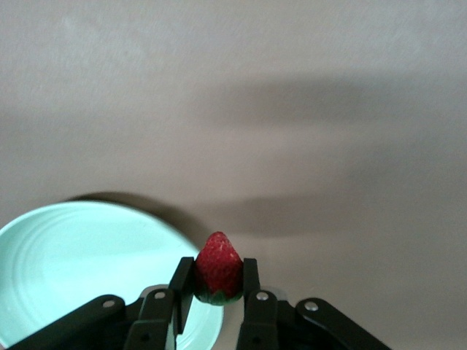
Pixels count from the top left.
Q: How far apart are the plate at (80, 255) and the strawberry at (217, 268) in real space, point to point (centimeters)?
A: Roughly 15.8 cm.
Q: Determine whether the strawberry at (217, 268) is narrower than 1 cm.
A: No.
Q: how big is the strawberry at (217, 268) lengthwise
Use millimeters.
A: Roughly 38 mm.
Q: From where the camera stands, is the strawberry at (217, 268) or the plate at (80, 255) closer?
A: The strawberry.
